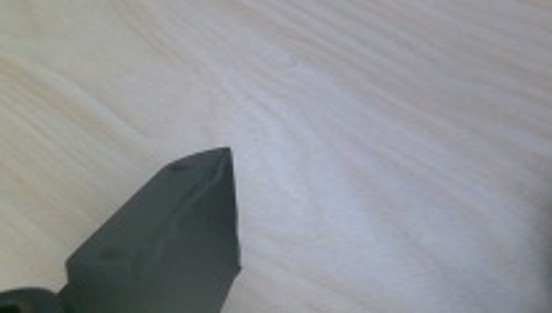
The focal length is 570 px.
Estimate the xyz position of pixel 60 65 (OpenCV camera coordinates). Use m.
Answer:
(-0.076, -0.033, 0.223)

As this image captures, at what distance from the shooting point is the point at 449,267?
5.94 inches

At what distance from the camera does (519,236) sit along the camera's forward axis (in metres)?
0.15

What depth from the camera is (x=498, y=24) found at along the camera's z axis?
0.601 feet

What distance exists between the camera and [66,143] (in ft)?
0.67

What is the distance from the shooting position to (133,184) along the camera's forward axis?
0.19 m

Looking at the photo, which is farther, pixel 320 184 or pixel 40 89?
pixel 40 89

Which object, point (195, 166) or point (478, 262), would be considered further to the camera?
point (478, 262)

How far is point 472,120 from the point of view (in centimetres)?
16.9

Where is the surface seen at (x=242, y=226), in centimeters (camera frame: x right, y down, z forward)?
(-0.9, 2.1, 17.4)

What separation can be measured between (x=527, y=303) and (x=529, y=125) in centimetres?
5.5

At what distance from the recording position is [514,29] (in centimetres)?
18.0

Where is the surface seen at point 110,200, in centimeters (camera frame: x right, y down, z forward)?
(-5.0, 1.4, 19.0)

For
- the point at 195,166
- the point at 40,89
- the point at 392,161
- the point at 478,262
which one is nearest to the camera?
the point at 195,166

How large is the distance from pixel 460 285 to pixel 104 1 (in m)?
0.17

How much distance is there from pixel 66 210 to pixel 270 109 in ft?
0.23

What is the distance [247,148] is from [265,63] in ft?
0.11

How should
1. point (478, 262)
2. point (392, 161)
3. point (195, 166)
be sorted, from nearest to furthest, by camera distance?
point (195, 166)
point (478, 262)
point (392, 161)

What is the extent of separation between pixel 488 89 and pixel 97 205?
0.13m

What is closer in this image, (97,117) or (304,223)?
(304,223)

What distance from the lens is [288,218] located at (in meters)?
0.17

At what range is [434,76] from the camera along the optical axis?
0.591 ft

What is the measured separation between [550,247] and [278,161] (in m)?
0.09
